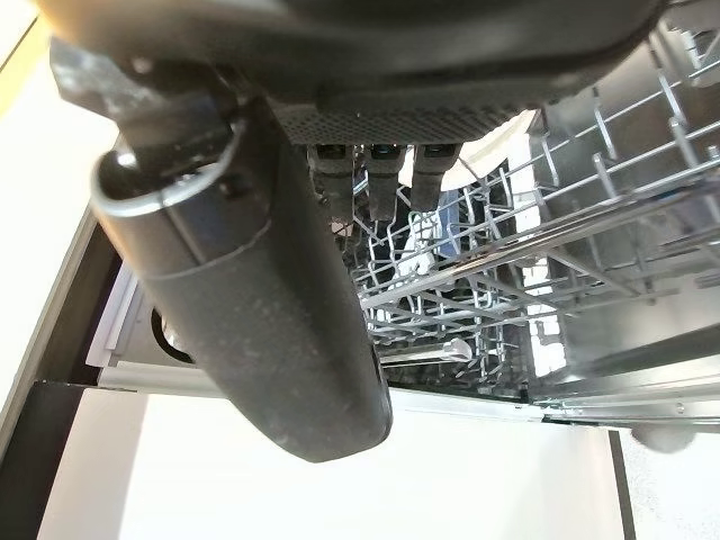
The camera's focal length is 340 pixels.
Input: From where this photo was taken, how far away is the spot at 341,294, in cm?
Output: 6.2
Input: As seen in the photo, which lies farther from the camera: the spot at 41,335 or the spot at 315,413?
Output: spot at 41,335
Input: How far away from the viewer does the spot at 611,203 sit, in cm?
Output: 17.1
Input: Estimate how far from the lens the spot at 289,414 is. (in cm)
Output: 6.9
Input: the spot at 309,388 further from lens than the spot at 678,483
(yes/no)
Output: No
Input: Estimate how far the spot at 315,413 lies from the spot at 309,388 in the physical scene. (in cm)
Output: 0.8
